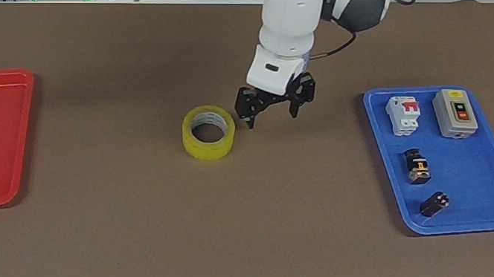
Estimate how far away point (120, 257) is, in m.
0.846
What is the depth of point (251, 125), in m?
0.881
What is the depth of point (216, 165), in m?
0.962
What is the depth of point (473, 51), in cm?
116.6
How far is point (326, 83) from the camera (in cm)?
109.8
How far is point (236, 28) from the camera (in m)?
1.202
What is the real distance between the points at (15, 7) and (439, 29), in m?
1.126
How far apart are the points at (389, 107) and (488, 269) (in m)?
0.363
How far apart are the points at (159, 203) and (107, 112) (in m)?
0.250
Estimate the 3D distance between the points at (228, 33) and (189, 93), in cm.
21.6
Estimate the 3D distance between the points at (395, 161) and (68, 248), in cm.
68.1
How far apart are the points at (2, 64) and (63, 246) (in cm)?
49.0
